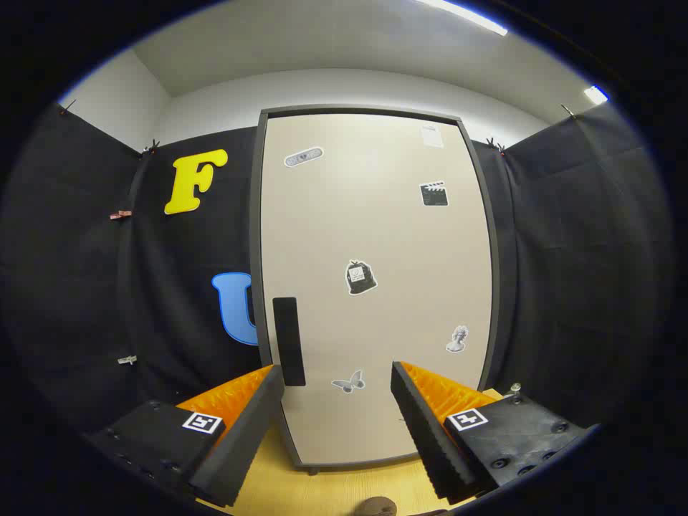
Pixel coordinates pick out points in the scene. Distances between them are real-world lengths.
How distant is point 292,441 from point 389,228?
43.8cm

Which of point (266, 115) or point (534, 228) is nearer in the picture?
point (266, 115)

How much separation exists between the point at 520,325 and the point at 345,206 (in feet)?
3.178

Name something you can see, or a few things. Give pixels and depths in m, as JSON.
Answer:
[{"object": "dark handle", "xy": [289, 341], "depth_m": 0.292}, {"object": "shoe cabinet door", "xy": [374, 287], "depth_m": 0.306}]

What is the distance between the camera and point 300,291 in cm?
30.0

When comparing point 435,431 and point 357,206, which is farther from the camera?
point 357,206

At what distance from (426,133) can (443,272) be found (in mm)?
271

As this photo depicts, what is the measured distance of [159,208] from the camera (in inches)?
28.55

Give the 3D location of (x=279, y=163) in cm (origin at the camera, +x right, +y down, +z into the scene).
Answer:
(-9.5, -16.4, 31.5)

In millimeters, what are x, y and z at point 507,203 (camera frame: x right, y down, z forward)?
(736, -287, 843)

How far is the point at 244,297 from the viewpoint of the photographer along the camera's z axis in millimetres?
738

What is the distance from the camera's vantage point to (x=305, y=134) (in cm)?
32.3

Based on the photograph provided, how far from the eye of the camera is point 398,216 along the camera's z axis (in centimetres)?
31.7

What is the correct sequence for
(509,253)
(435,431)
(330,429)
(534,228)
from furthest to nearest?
1. (509,253)
2. (534,228)
3. (330,429)
4. (435,431)

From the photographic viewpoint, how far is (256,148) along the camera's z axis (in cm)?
31.7

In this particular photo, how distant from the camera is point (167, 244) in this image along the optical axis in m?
0.722

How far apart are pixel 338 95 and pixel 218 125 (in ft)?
2.096

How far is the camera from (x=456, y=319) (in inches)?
12.13
